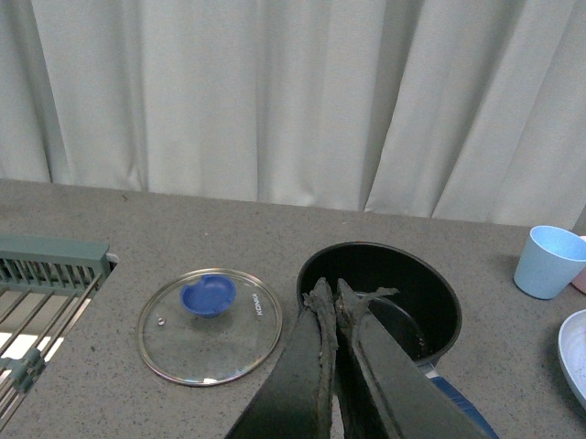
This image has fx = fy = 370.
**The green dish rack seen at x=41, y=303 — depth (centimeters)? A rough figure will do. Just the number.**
53

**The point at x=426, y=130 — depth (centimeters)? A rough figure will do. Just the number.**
58

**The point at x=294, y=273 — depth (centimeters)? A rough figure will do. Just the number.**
53

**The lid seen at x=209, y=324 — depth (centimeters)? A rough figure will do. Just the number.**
44

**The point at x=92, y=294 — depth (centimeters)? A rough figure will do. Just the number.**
57

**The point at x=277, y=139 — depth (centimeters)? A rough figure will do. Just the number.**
63

